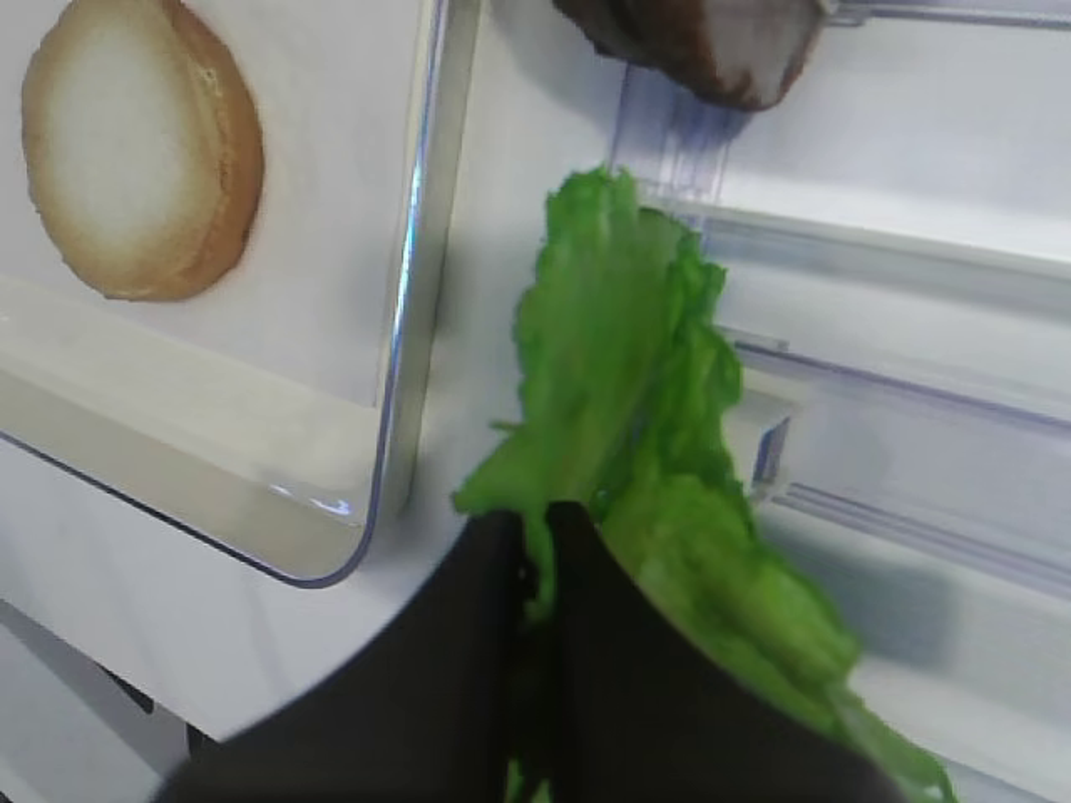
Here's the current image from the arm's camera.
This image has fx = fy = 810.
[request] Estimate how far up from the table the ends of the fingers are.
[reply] The drop is 0.083 m.
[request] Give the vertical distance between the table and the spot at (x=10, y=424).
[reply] It's 0.021 m up.
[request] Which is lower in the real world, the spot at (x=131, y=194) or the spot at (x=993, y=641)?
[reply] It's the spot at (x=993, y=641).
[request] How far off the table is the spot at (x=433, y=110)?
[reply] Its height is 0.018 m.
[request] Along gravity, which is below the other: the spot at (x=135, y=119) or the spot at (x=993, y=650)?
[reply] The spot at (x=993, y=650) is lower.
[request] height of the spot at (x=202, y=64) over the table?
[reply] It's 0.018 m up.
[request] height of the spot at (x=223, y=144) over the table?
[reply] Its height is 0.019 m.
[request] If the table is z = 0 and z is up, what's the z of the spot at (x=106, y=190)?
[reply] Its height is 0.021 m.
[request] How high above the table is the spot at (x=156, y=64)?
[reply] It's 0.021 m up.
